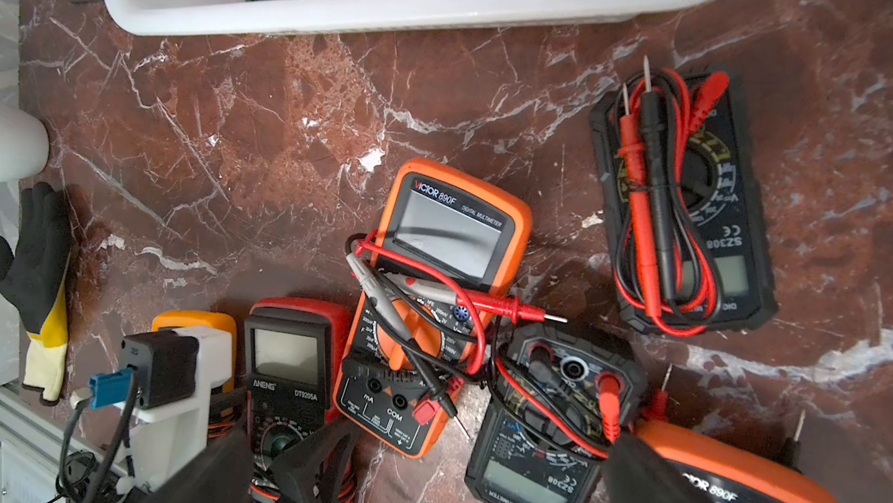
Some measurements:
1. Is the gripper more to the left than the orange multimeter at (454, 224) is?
yes
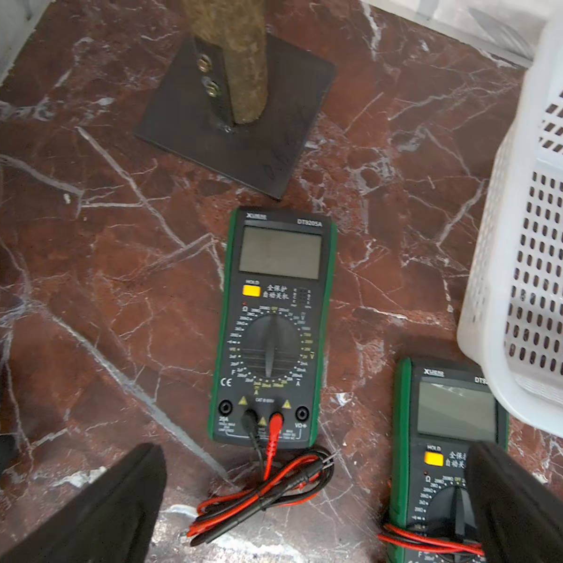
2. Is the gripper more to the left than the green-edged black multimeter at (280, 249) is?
no
